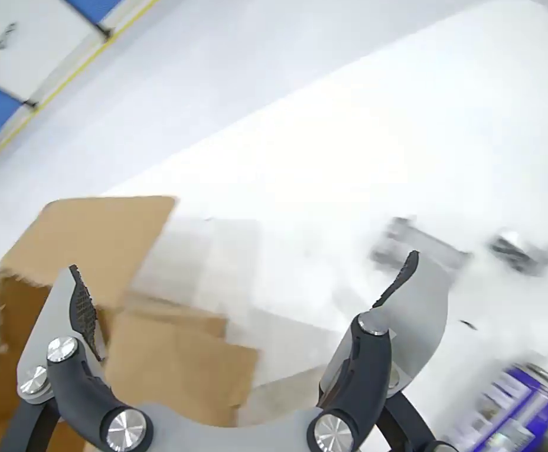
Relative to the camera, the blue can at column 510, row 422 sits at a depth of 18.7 cm.
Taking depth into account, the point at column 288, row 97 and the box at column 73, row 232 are 33.4 cm apart.
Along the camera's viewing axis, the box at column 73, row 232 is 29.7 cm out.
